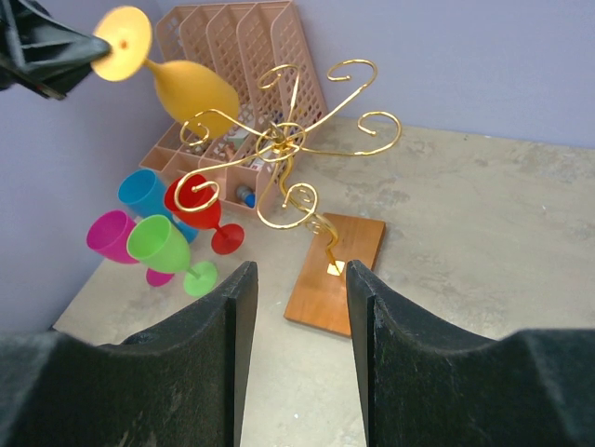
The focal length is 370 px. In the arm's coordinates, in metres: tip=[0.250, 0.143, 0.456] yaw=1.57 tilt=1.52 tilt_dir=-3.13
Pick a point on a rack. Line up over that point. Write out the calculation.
Rack: at (288, 140)
Spot straight below the gripper: (402, 421)
Error right in the picture ≈ -0.053 m
Error up in the picture ≈ 0.227 m
Picture right, in the arm's axes = (cos(yaw), sin(yaw)) = (cos(1.57), sin(1.57)) = (0.001, 1.000)
Picture up, in the arm's axes = (-sin(yaw), cos(yaw)) = (-1.000, 0.001)
Move = error right * picture right + error up * picture up = -0.053 * (0.001, 1.000) + 0.227 * (-1.000, 0.001) = (-0.227, -0.053) m
New position = tip + move = (0.250, 0.143) + (-0.227, -0.053) = (0.023, 0.090) m
Distance to move = sqrt((-0.227)^2 + (-0.053)^2) = 0.233 m
Lined up to begin with (within 0.02 m)? 0.233 >= 0.02, so no
